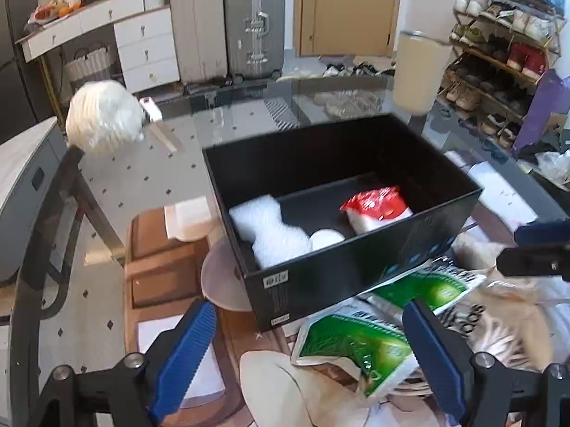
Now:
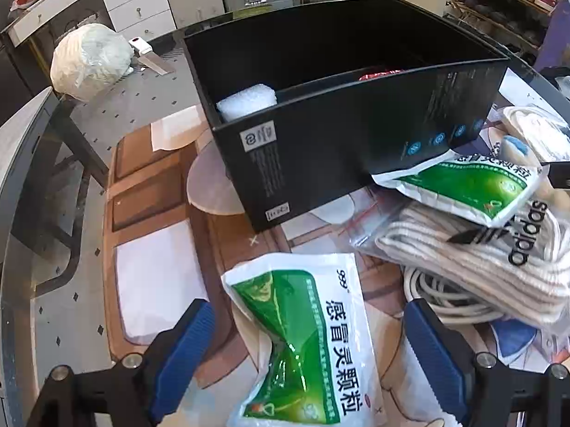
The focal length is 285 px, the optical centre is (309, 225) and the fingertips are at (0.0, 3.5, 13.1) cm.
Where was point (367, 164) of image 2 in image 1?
[353, 285]
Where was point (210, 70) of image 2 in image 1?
[224, 176]
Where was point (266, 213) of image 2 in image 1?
[272, 320]
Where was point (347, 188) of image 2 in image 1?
[336, 300]
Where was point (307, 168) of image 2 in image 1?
[306, 292]
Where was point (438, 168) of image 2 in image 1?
[408, 278]
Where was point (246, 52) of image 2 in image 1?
[256, 165]
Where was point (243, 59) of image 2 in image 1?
[253, 170]
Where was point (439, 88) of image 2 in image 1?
[415, 228]
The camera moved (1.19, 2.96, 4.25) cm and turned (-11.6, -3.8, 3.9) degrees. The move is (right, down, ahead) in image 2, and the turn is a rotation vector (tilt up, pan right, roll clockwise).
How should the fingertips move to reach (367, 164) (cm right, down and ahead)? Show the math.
Same point in image 1: (353, 285)
Lens distortion: small
With the camera's turn undone = (353, 285) rotated by (11.6, 3.8, -3.9) degrees = (374, 223)
Parallax in y = 223 - 164 = 59 px
Pixels from centre = 223 - 225 = -2 px
Depth = (focal length * move down - pixels from centre * move ahead) / parallax = (285 * 2.96 - (-2) * 4.25) / 59 = (843.6 - (-8.5)) / 59 = 852.1 / 59 = 14.4 cm
Right of the camera = (x - centre x) * depth / focal length = (367 - 309) * 14.4 / 285 = 2.9 cm
Down from the camera = (y - centre y) * depth / focal length = (164 - 225) * 14.4 / 285 = -3.1 cm
From the fingertips = (right, down, depth) - fingertips = (2.9, -3.1, 14.4) - (0.0, 3.5, 13.1) = (2.9, -6.6, 1.3) cm
Between the fingers? no
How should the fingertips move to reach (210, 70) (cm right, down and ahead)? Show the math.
Same point in image 1: (224, 176)
Lens distortion: too large to triangulate
Depth ~ 16.0 cm
Right of the camera ~ -6.5 cm
Down from the camera ~ -10.3 cm
From the fingertips = (right, down, depth) - fingertips = (-6.5, -10.3, 16.0) - (0.0, 3.5, 13.1) = (-6.5, -13.8, 2.9) cm
Between the fingers? no
